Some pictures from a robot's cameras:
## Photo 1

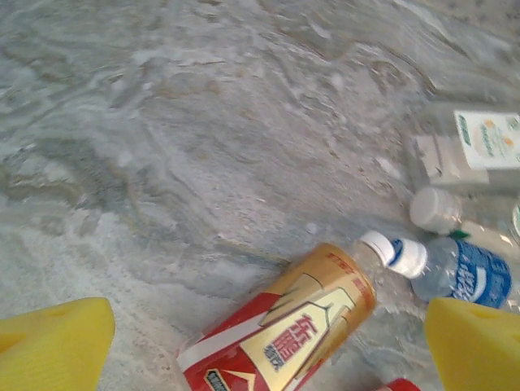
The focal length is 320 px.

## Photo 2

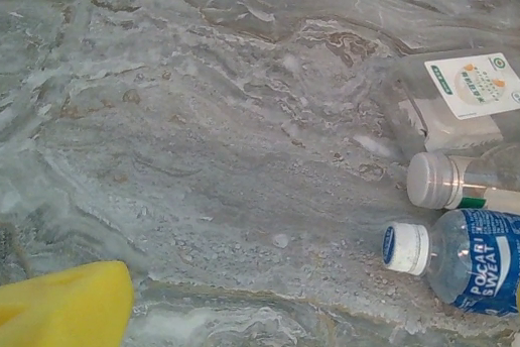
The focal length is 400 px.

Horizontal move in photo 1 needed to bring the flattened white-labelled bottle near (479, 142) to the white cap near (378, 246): left.
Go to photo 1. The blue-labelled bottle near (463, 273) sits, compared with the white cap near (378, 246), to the right in the photo.
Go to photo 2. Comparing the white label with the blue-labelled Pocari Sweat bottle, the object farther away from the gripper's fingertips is the white label.
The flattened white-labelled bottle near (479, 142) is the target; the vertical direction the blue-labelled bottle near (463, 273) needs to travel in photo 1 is up.
